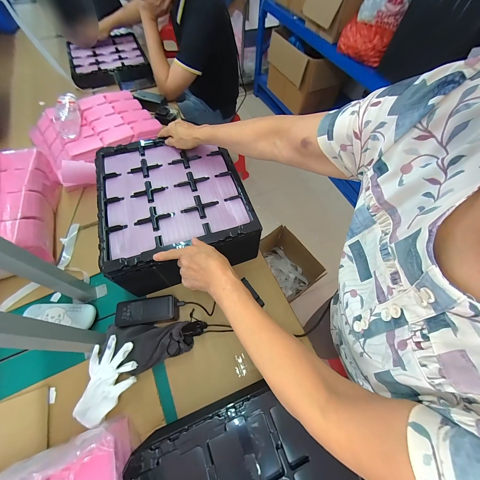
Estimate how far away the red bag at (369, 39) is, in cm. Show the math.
Endpoints: (342, 30), (385, 51)
Real span ≈ 24.8 cm
Span in the image = sqrt((385 - 342)^2 + (51 - 30)^2) = 48 px
Focal length ≈ 220 px
Depth = focal length * real span / span in the image = 220 * 24.8 / 48 = 113.7 cm
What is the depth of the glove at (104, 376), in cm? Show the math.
Endpoints: (115, 335), (85, 427)
Real span ≈ 19.1 cm
Span in the image = sqrt((115 - 85)^2 + (427 - 335)^2) = 97 px
Depth = focal length * real span / span in the image = 220 * 19.1 / 97 = 43.3 cm
